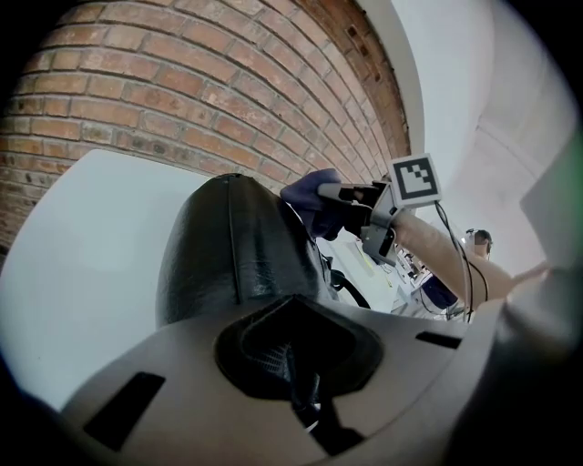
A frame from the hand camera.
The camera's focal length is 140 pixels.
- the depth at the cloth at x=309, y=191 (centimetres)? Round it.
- 26 centimetres
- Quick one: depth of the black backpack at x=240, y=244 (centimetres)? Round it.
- 12 centimetres
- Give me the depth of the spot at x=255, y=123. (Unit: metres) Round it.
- 0.32 metres
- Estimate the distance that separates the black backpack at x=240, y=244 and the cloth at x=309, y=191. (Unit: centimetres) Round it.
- 18 centimetres
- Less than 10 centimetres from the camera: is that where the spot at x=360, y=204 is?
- Nope
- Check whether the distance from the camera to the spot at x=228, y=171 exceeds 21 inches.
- Nope
